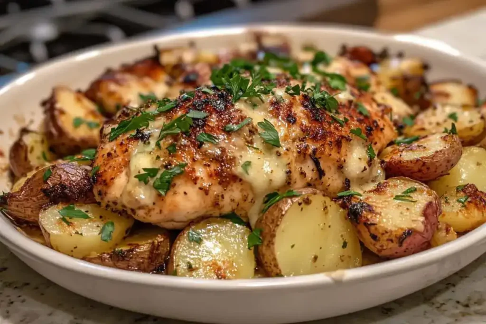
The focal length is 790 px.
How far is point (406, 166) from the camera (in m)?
0.40
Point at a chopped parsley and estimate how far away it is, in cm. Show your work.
Location: (276, 199)
Endpoints: (263, 204), (296, 191)
Size in pixels = √((296 − 263)² + (204 − 191)²) = 35 px
True size ≈ 1.7 cm
Depth = focal length × true size / size in pixels = 790 × 1.7 / 35 = 38.4 cm
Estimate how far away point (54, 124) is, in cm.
47.4
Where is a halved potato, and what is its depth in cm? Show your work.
Location: (306, 236)
Endpoints: (261, 235), (357, 238)
Size in pixels = √((357 − 261)² + (238 − 235)²) = 96 px
True size ≈ 4.5 cm
Depth = focal length × true size / size in pixels = 790 × 4.5 / 96 = 37.0 cm
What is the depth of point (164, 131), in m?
0.38
